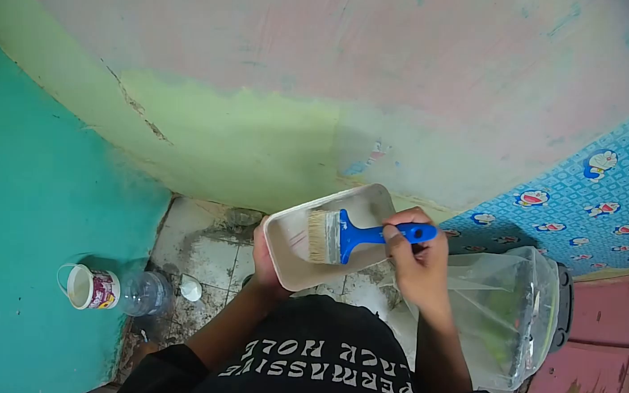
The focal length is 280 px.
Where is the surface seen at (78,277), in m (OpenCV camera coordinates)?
(-1.031, 0.323, 0.838)

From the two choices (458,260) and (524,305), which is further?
(458,260)

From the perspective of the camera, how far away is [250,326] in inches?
15.29

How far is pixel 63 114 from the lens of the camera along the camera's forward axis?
1.935ft

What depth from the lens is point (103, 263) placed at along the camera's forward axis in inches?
42.29

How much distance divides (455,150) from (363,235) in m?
0.335

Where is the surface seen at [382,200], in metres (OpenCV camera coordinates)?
(0.101, 0.005, 0.403)

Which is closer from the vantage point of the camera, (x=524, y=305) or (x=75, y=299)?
(x=524, y=305)

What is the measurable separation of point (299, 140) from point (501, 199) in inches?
23.12

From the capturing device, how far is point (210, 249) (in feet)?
4.737

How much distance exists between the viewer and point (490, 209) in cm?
73.1

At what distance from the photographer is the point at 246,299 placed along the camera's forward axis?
392mm

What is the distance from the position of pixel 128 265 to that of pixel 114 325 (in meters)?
0.382

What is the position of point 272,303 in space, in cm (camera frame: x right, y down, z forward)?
(-6.4, 16.9, 40.7)

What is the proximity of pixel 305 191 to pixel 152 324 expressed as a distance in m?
1.201

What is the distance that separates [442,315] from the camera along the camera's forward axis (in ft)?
0.955

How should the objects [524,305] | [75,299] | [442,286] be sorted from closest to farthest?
[442,286]
[524,305]
[75,299]

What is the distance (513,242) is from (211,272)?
4.969ft

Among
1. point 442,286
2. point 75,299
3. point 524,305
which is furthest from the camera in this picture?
point 75,299

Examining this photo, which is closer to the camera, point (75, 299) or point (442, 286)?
point (442, 286)

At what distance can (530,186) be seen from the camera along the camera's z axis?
1.751 feet

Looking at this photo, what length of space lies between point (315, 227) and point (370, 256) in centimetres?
9.3

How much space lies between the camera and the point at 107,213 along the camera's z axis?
940mm
